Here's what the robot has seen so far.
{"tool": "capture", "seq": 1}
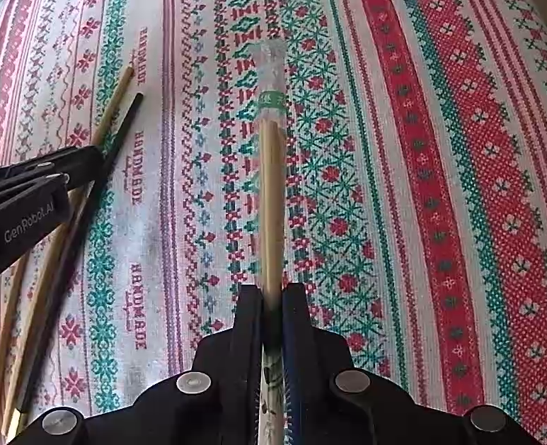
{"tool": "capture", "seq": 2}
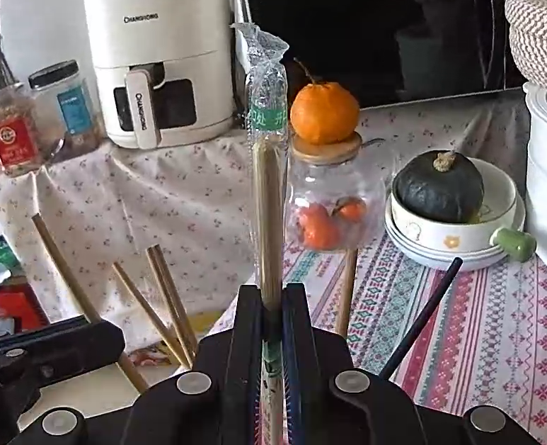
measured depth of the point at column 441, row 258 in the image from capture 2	17 in.
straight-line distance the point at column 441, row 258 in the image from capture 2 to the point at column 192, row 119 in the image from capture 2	16 in.
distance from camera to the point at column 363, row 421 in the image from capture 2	3 in.
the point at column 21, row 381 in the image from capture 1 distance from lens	8 in.
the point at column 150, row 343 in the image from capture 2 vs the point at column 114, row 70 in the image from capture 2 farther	The point at column 150, row 343 in the image from capture 2.
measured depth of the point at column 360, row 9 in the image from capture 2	20 in.
